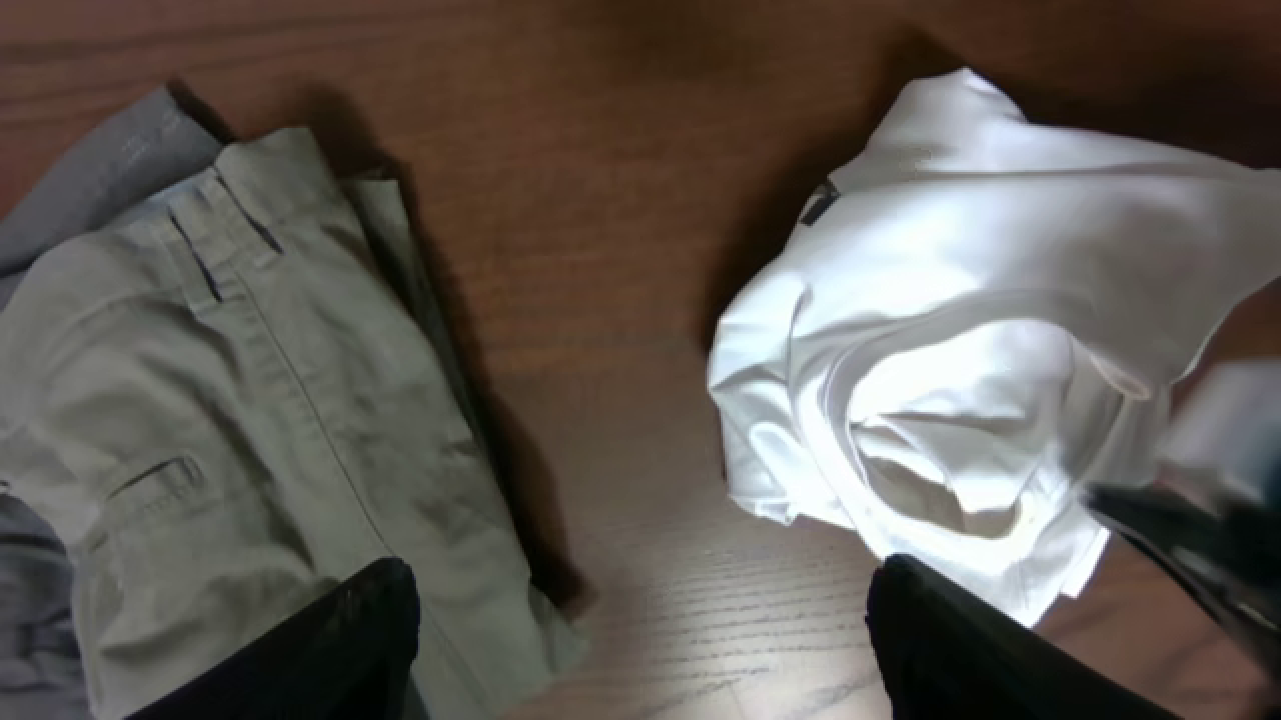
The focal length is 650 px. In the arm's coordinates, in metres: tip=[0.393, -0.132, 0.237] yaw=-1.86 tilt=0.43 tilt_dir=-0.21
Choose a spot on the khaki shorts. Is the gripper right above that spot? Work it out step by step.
Khaki shorts: pixel (243, 457)
Where the gripper would land: (659, 410)
Error right in the picture ≈ -0.172 m
Error up in the picture ≈ -0.014 m
Picture right, in the arm's axes = (cos(yaw), sin(yaw)) = (cos(-1.86), sin(-1.86)) = (-0.285, -0.958)
Picture up, in the arm's axes = (-sin(yaw), cos(yaw)) = (0.958, -0.285)
Move = error right × picture right + error up × picture up = -0.172 × (-0.285, -0.958) + (-0.014) × (0.958, -0.285) = (0.036, 0.169) m
Goal = tip + move = (0.393, -0.132) + (0.036, 0.169) = (0.429, 0.037) m
Distance to move = √(0.036² + 0.169²) = 0.173 m
Lined up (within 0.02 m)? 0.173 ≥ 0.02, so no
